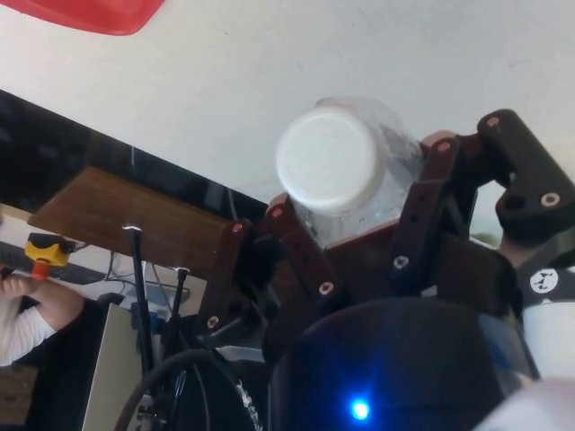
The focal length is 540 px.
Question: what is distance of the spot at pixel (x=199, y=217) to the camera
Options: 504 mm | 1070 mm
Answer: 1070 mm

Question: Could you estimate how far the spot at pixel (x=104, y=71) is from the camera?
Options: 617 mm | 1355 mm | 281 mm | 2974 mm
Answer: 617 mm

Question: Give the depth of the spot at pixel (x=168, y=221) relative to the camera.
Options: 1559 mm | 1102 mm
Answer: 1102 mm

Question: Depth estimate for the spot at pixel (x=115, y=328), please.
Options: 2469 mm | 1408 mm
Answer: 1408 mm

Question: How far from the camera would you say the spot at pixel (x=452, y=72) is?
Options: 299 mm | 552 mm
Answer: 552 mm

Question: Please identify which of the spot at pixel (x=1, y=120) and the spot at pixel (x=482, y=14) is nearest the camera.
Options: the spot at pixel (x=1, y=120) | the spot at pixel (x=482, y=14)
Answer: the spot at pixel (x=482, y=14)

